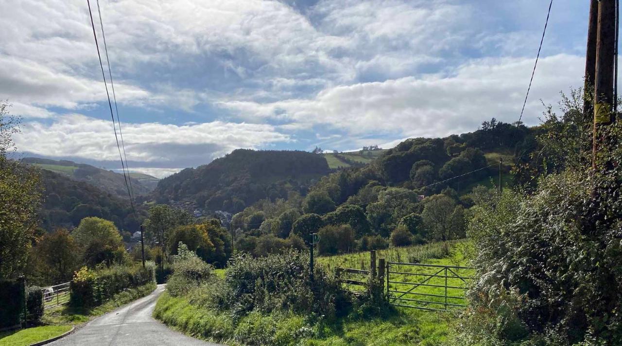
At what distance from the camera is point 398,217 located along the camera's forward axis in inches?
2264

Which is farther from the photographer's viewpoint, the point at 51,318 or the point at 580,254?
the point at 51,318

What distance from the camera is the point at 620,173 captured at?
6383mm

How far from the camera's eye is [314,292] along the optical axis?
12953 mm

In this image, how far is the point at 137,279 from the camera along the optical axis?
109ft

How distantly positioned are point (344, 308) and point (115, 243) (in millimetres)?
42538

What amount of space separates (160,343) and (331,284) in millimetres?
6077

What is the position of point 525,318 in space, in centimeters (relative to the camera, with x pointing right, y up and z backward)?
(438, -298, -775)

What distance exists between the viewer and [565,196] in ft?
24.4

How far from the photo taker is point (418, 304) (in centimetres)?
1299

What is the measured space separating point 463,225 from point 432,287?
23875 millimetres

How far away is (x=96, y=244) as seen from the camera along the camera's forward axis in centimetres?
3850

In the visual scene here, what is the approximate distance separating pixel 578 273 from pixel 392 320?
5835mm

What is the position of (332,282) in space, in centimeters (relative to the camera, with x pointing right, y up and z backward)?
(72, -373, -1293)

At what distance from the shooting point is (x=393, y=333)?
34.0 ft

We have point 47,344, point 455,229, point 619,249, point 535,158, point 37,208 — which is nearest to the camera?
point 619,249

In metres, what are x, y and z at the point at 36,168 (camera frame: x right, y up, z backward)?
(-16.28, 0.29, -22.52)

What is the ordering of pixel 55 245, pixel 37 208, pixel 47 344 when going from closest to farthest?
pixel 47 344, pixel 37 208, pixel 55 245

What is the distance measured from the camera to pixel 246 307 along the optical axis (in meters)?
14.0

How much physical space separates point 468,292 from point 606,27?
6.59 m

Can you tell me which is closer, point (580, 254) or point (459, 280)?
point (580, 254)

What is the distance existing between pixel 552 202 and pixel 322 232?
132ft
